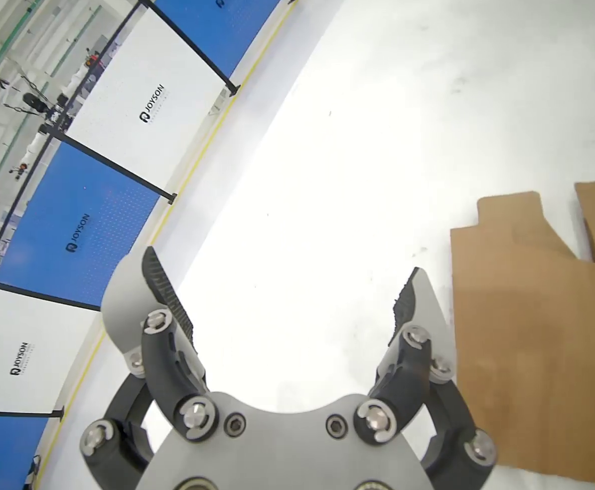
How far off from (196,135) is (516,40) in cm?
289.4

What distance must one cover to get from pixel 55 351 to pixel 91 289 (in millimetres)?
763

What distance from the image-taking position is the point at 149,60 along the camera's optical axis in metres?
2.163

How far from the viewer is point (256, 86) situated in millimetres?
2403

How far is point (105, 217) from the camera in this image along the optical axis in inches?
84.02

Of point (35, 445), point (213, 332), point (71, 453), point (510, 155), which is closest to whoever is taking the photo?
point (510, 155)

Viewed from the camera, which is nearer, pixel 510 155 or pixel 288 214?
pixel 510 155

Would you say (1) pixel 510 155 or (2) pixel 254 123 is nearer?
(1) pixel 510 155

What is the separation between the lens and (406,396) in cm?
6.7

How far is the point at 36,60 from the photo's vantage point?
2.841 metres

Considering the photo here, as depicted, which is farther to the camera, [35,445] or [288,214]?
[35,445]

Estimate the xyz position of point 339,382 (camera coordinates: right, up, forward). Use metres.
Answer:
(0.037, -0.118, 0.200)

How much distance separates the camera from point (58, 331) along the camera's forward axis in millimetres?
2085

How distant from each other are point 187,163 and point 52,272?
1657mm

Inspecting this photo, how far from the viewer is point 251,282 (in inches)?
12.60

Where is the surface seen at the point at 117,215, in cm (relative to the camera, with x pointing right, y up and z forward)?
(-174.3, 28.9, 219.7)

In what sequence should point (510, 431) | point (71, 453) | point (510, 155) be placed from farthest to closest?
point (71, 453) > point (510, 155) > point (510, 431)

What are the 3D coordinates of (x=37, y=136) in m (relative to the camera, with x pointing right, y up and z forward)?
(-3.262, 1.393, 2.675)

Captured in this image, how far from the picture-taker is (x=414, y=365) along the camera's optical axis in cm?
7.5

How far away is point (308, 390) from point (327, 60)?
513mm

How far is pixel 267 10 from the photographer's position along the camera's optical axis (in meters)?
2.752

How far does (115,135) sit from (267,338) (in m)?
2.715

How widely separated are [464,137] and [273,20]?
368.1 cm
